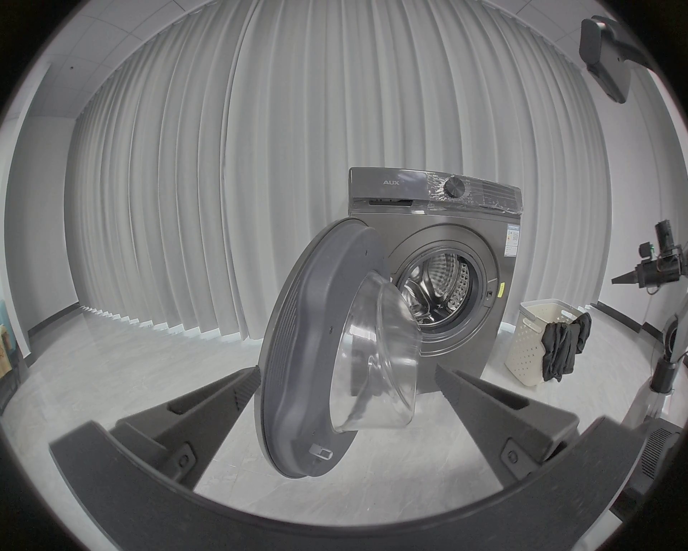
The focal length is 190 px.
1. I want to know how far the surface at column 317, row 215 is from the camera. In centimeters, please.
It's about 90.5 centimeters away.
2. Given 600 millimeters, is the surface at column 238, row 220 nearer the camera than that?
No
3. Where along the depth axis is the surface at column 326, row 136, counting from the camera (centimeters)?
It's about 84.9 centimeters away.
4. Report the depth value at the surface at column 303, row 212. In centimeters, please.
The depth is 86.9 centimeters.
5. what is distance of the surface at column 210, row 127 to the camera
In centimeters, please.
About 73.6 centimeters.
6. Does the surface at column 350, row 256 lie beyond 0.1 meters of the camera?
Yes
